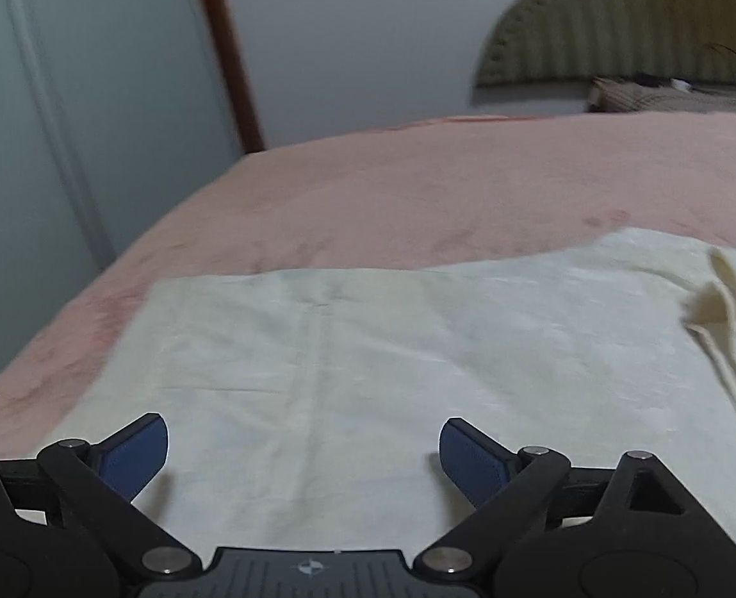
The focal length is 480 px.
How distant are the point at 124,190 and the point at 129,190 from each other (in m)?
0.02

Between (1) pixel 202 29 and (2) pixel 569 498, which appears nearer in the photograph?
(2) pixel 569 498

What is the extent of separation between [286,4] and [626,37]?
43.84 inches

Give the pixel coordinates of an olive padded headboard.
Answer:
(686, 8)

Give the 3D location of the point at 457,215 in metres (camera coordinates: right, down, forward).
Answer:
(0.074, -0.068, 0.384)

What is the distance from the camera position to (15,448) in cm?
18.4

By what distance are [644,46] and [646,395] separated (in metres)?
1.53

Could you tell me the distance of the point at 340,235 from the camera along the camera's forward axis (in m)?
0.37

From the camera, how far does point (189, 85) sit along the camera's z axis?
125.5 centimetres

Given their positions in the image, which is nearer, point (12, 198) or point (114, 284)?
point (114, 284)

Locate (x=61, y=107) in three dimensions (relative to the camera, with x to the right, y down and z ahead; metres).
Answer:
(-0.603, -0.394, 0.757)

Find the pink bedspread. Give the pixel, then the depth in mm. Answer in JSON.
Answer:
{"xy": [443, 187], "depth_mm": 444}

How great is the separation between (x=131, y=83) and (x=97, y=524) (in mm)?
1214

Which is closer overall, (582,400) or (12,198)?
(582,400)

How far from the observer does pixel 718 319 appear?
0.19 metres

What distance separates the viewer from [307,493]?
0.16 m

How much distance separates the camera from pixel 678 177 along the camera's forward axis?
0.39m

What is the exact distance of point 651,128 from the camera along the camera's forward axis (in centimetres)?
56.5

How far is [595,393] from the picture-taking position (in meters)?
0.17
